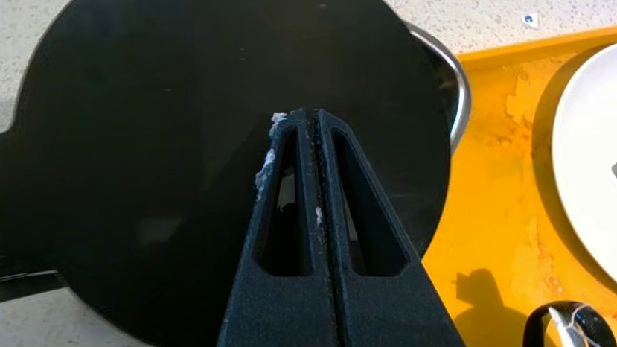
**Question:** In this picture, how far from the camera is the surface at (7, 42)?
**Answer:** 29.2 centimetres

**Question:** In this image, which is closer: the surface at (88, 155) or the surface at (598, 157)?
**Answer:** The surface at (88, 155)

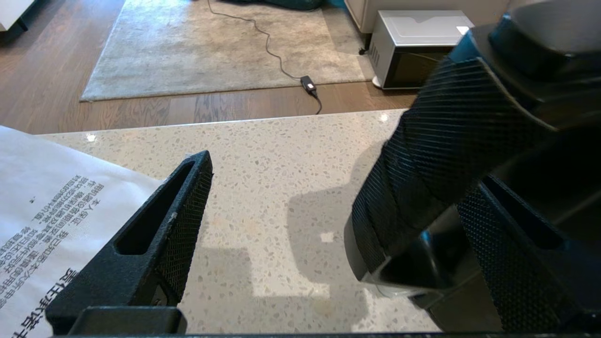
**Question:** In this picture, how far from the camera is the surface at (512, 43)?
**Answer:** 6.4 centimetres

**Question:** In this image, which is closer: the surface at (396, 177) or the surface at (286, 72)?
**Answer:** The surface at (396, 177)

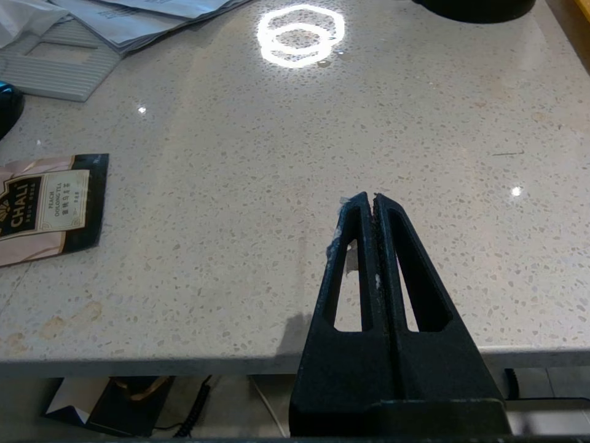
**Question:** In this picture, how far from the camera is the surface at (91, 320)?
**Answer:** 26.8 centimetres

**Question:** In this image, which is closer: the surface at (582, 234) or the surface at (338, 144)?
**Answer:** The surface at (582, 234)

